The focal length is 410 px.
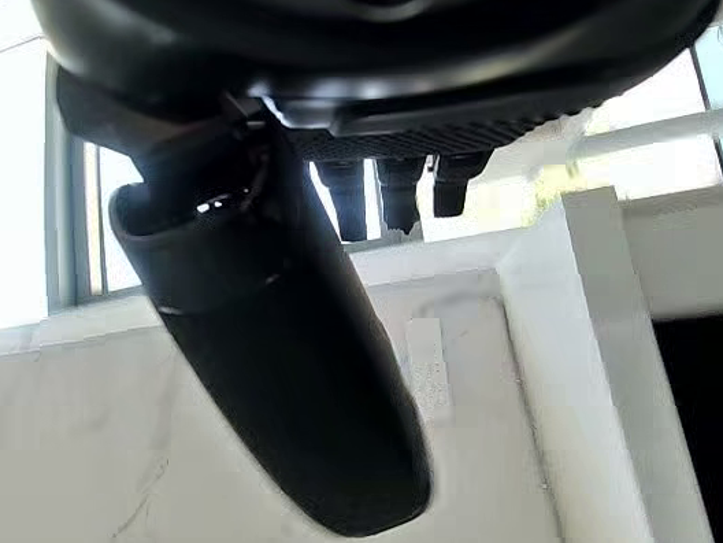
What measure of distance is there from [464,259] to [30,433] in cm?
97.5

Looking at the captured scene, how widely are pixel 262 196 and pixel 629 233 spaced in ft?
1.218

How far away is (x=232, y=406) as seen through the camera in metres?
0.067

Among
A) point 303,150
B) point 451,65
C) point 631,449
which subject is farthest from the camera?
point 631,449

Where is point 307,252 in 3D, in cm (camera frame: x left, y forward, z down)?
(0.8, 6.2, -0.3)

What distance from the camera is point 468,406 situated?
0.787 metres

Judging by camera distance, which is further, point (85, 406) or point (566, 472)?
point (85, 406)

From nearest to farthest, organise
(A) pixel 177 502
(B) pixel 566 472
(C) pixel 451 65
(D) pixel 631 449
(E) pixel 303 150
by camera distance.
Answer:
1. (C) pixel 451 65
2. (E) pixel 303 150
3. (D) pixel 631 449
4. (B) pixel 566 472
5. (A) pixel 177 502

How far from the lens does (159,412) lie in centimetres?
81.9

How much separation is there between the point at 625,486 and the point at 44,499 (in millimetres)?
1031

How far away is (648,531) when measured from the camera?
299 mm

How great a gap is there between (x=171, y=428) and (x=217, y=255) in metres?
0.893

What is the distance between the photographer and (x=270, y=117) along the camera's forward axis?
5.9 cm

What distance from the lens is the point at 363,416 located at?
0.235 feet

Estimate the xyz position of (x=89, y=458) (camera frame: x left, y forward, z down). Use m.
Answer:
(0.555, 0.825, 0.380)

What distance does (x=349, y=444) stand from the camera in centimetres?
7.3

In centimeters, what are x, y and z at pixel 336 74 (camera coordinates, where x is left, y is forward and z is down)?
(0.3, 5.1, -2.4)

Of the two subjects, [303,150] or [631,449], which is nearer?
[303,150]

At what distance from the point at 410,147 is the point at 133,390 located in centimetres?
93.3

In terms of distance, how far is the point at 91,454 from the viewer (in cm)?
82.6

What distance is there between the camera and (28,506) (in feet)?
2.703

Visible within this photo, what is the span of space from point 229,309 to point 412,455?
0.048 meters

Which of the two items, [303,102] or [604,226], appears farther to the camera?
[604,226]
